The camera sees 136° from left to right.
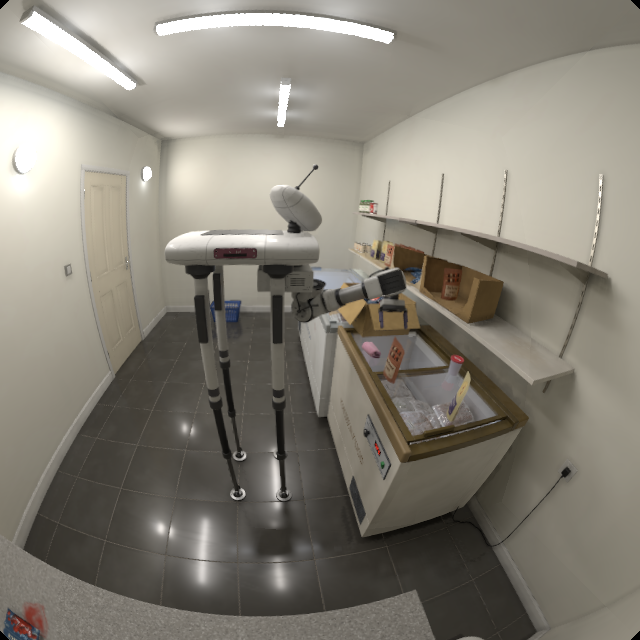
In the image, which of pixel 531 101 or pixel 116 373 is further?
pixel 116 373

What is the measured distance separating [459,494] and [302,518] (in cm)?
88.4

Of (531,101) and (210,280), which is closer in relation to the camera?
(531,101)

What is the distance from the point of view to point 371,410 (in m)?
1.097

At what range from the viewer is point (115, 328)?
2.245 meters

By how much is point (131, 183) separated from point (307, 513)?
350.2 centimetres

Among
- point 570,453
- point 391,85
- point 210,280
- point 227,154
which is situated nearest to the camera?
point 570,453

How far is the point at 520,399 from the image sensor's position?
1.063 meters

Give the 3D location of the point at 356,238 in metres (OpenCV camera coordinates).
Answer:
(0.529, -1.180, 3.750)

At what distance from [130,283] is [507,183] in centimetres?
354.7

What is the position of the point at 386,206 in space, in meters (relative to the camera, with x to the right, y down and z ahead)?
(0.724, -1.235, 2.688)

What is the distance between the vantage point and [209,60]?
1036 millimetres

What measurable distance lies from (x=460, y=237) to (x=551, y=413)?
120.9 centimetres

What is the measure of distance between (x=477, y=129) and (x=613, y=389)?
5.282 ft

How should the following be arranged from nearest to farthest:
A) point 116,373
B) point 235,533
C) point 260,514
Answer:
1. point 235,533
2. point 260,514
3. point 116,373

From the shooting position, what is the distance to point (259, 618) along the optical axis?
0.892ft

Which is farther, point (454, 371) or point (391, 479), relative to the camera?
point (454, 371)

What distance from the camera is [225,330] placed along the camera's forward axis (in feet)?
4.022

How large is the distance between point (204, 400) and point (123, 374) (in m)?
1.046

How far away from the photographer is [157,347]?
2782mm

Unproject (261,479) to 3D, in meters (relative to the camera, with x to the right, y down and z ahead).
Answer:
(-0.373, 1.018, 1.481)

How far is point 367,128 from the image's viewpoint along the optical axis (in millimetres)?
2515

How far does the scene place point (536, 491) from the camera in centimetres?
82.1
